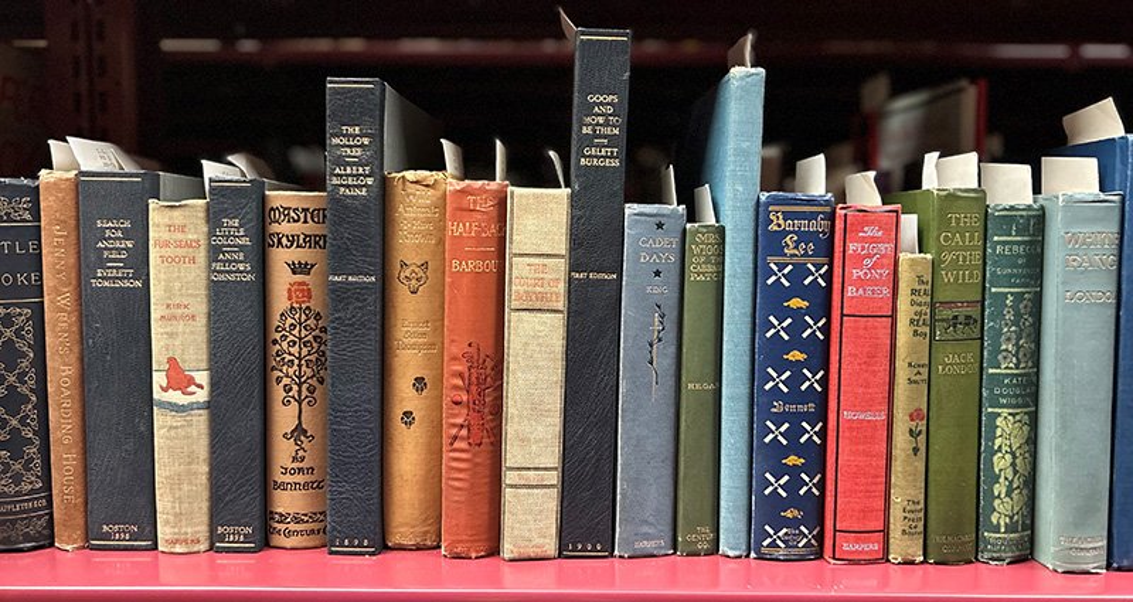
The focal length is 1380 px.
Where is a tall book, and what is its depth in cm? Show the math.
Location: (594, 289)
Endpoints: (585, 553), (602, 30)
Span in pixels = sqrt((602 - 585)^2 + (553 - 30)^2) = 523 px
True span: about 27.3 cm
Depth = focal length * true span / span in pixels = 1380 * 27.3 / 523 = 72.0 cm
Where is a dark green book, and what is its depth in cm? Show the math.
Location: (951, 364)
Endpoints: (951, 189), (953, 563)
Span in pixels = sqrt((953 - 951)^2 + (563 - 189)^2) = 374 px
True span: about 19.5 cm
Depth = focal length * true span / span in pixels = 1380 * 19.5 / 374 = 72.0 cm
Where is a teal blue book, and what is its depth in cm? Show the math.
Location: (737, 339)
Endpoints: (732, 555), (737, 67)
Span in pixels = sqrt((737 - 732)^2 + (555 - 67)^2) = 488 px
True span: about 25.6 cm
Depth = focal length * true span / span in pixels = 1380 * 25.6 / 488 = 72.4 cm
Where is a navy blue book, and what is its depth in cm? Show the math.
Location: (790, 371)
Endpoints: (785, 558), (793, 193)
Span in pixels = sqrt((793 - 785)^2 + (558 - 193)^2) = 365 px
True span: about 19.1 cm
Depth = focal length * true span / span in pixels = 1380 * 19.1 / 365 = 72.2 cm
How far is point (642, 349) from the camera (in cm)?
72.4
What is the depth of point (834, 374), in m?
0.721
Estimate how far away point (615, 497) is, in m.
0.734
